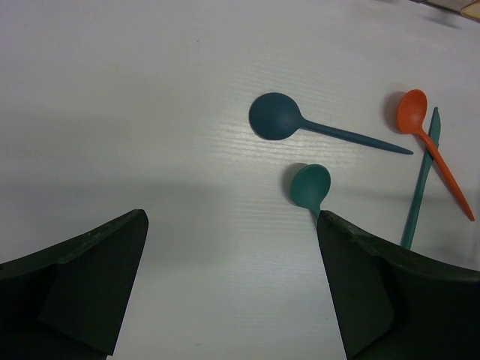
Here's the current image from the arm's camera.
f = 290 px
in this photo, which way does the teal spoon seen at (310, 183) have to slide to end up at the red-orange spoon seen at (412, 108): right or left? Right
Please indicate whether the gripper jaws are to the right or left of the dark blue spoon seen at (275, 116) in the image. Left
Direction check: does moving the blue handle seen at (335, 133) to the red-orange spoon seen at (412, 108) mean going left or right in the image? Right
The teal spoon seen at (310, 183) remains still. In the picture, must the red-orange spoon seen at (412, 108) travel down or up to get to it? Down
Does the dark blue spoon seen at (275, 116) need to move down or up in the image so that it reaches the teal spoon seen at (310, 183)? Down
